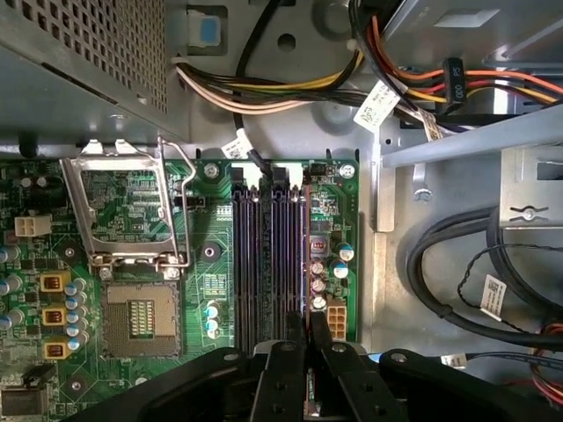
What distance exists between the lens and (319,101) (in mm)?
187

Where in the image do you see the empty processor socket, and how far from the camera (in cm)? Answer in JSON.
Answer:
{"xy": [136, 312], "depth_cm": 18.9}

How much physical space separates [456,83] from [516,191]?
0.06 meters

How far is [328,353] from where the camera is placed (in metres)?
0.11

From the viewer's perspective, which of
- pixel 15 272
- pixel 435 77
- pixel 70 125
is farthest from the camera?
pixel 15 272

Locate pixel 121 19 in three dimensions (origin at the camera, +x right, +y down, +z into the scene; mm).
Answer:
(-49, -60, 106)

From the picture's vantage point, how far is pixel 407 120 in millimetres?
180

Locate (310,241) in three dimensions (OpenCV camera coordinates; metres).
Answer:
(0.015, 0.014, 0.185)

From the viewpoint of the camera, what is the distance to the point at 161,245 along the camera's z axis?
180mm

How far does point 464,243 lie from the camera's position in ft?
0.68

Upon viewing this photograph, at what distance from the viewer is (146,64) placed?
0.13 m

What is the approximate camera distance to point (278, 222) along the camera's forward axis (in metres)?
0.18

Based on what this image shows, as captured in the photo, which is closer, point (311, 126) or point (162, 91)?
point (162, 91)

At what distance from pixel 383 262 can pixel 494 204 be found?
0.07 meters

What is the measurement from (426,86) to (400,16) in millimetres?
46

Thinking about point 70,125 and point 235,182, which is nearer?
point 70,125

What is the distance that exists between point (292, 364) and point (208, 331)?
0.330 feet

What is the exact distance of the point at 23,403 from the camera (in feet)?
0.62
